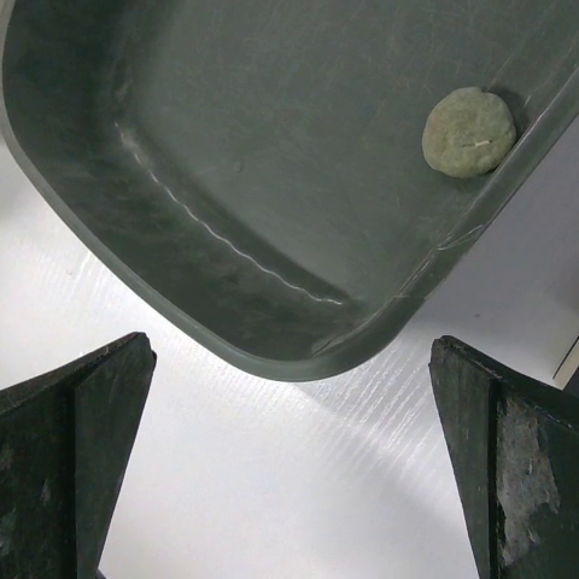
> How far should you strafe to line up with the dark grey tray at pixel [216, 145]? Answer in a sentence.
The TCP must translate sideways to align with the dark grey tray at pixel [216, 145], by 48 mm to the left.
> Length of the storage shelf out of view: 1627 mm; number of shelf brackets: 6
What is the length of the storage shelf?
1627 mm
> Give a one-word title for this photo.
Gripper
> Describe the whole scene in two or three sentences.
A dark grey-green tray with rounded corners sits on a pale, shiny surface, with a single roundish, greenish-tan lump inside it near one edge. Two dark, worn gripper fingers reach in from the bottom corners of the view. The tray has some scuffs and a wavy pale line along its inside.
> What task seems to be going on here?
Picking up or placing a round item in a tray
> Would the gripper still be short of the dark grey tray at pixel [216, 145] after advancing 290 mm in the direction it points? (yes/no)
no
